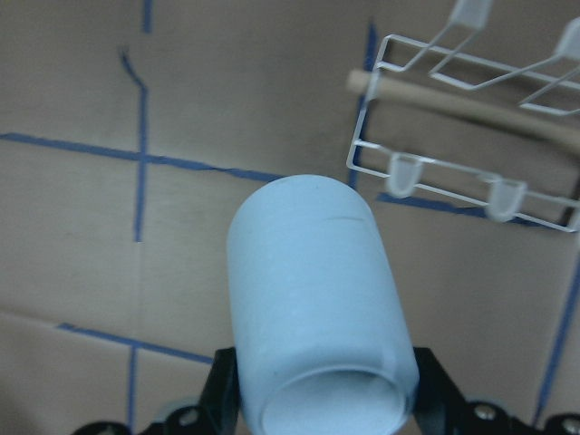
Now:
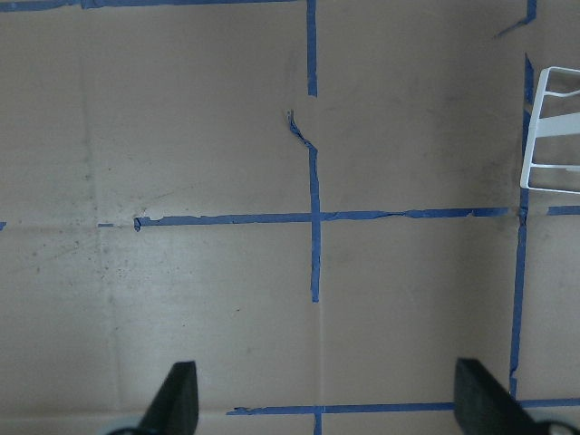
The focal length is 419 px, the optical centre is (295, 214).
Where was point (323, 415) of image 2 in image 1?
[139, 350]
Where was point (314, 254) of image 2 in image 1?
[139, 194]
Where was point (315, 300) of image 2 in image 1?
[137, 239]
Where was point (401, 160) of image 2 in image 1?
[228, 114]
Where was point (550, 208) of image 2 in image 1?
[380, 194]
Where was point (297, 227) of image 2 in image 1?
[125, 163]
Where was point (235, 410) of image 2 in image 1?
[62, 325]
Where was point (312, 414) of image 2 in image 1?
[129, 346]
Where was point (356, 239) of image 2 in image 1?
[178, 187]
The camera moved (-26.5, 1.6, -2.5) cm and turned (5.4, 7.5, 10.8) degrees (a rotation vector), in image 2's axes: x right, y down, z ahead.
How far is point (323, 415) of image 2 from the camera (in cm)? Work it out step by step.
Match in image 1: (139, 350)
Lens distortion: small
Corrected for the turn = (139, 350) rotated by (-5.4, -7.5, -10.8) degrees = (101, 440)
Parallax in x = 101 - 323 = -222 px
Pixels from centre = 101 - 295 = -194 px
Depth = (focal length * move right - pixels from centre * move ahead) / parallax = (419 * (-26.5) - (-194) * (-2.5)) / (-222) = (-11103.5 - 485) / (-222) = -11588.5 / (-222) = 52.2 cm
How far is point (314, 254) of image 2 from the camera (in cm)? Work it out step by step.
Match in image 1: (139, 194)
Lens distortion: small
Corrected for the turn = (139, 194) rotated by (-5.4, -7.5, -10.8) degrees = (75, 270)
Parallax in x = 75 - 314 = -239 px
Pixels from centre = 75 - 295 = -220 px
Depth = (focal length * move right - pixels from centre * move ahead) / parallax = (419 * (-26.5) - (-220) * (-2.5)) / (-239) = (-11103.5 - 550) / (-239) = -11653.5 / (-239) = 48.8 cm
